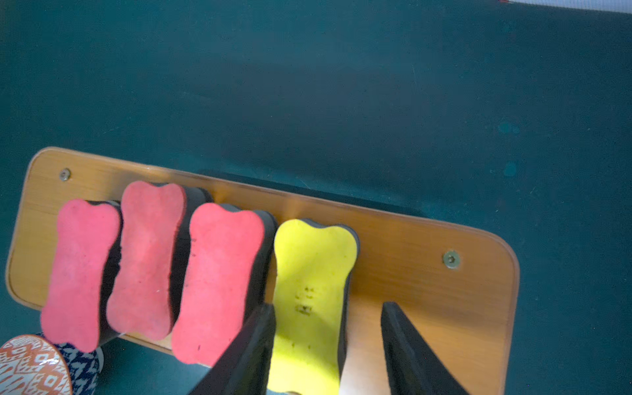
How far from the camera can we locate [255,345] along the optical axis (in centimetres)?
7.1

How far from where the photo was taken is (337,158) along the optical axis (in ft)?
0.889

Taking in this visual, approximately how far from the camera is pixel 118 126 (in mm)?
318

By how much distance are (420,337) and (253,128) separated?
10.92 inches

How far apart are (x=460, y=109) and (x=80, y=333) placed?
1.165 feet

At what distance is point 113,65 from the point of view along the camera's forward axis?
1.076ft

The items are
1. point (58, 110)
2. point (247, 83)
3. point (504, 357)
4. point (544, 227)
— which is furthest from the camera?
point (58, 110)

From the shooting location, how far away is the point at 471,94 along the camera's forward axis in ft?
0.840

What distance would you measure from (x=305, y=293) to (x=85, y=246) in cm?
11.8

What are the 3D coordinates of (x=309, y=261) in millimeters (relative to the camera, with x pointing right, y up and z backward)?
(-5, -28, -99)

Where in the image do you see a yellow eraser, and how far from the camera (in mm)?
(311, 274), 99 mm

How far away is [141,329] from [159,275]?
2.6cm

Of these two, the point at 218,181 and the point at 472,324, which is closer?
the point at 472,324

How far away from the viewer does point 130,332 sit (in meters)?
0.106

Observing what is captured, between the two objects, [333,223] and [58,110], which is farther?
[58,110]

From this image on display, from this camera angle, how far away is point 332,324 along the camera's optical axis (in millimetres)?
95

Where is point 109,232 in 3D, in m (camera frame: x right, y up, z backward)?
(-0.109, -0.018, -0.114)

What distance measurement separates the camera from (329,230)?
0.330 feet
